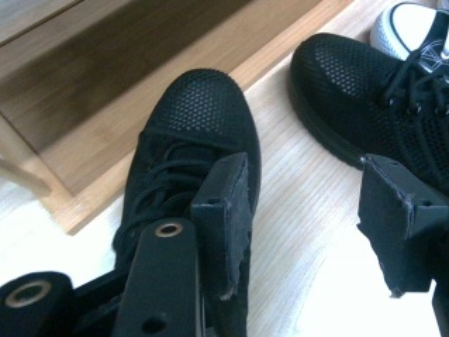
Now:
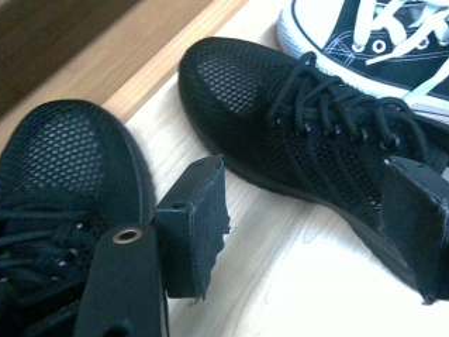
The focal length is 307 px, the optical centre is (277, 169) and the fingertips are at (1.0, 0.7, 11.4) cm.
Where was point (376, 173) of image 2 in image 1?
out of view
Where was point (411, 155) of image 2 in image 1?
out of view
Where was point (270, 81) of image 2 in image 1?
[381, 70]
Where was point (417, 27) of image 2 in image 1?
out of view
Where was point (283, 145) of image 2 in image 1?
[391, 122]
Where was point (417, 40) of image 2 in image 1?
out of view
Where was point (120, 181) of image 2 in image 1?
[242, 136]
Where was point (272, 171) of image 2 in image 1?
[372, 146]
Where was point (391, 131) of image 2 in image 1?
out of view
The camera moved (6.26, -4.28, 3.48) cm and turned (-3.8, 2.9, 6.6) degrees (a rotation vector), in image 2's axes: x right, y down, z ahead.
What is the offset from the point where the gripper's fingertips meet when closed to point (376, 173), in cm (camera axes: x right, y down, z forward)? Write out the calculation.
In image 1: out of view, so can't triangulate
Depth ≈ 15.8 cm
Right of the camera = (x - centre x) * depth / focal length = (376 - 277) * 15.8 / 307 = 5.1 cm
Down from the camera = (y - centre y) * depth / focal length = (173 - 169) * 15.8 / 307 = 0.2 cm
Offset = (right, down, depth) - fingertips = (5.1, 0.2, 15.8) - (1.0, 0.7, 11.4) = (4.1, -0.5, 4.4) cm
Is that point where the fingertips would close? no
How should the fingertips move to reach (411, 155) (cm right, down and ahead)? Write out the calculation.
In image 1: out of view, so can't triangulate
Depth ≈ 14.2 cm
Right of the camera = (x - centre x) * depth / focal length = (411 - 277) * 14.2 / 307 = 6.2 cm
Down from the camera = (y - centre y) * depth / focal length = (155 - 169) * 14.2 / 307 = -0.6 cm
Offset = (right, down, depth) - fingertips = (6.2, -0.6, 14.2) - (1.0, 0.7, 11.4) = (5.2, -1.3, 2.8) cm
Is that point where the fingertips would close? no
